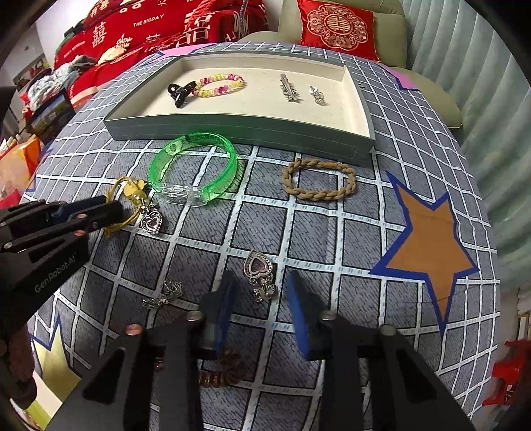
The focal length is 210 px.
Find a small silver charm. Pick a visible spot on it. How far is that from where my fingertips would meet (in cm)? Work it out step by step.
Where the fingertips would meet: at (261, 283), depth ~ 12.9 cm
Small silver charm: at (257, 265), depth ~ 13.1 cm
Forward = object depth - fingertip depth = 13.1 - 12.9 = 0.2 cm
Right of the fingertips ~ -0.3 cm
Down from the fingertips ~ -1.1 cm
Straight-line distance = sqrt(forward**2 + right**2 + down**2) = sqrt(0.2**2 + (-0.3)**2 + (-1.1)**2) = 1.2 cm
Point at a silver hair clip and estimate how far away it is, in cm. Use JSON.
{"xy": [174, 287], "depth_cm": 12.4}
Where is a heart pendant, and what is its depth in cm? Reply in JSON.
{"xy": [152, 222], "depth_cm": 14.2}
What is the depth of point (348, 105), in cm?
21.3
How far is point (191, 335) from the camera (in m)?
0.07
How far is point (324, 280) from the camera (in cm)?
12.8
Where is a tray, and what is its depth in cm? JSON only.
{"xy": [321, 138], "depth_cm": 15.3}
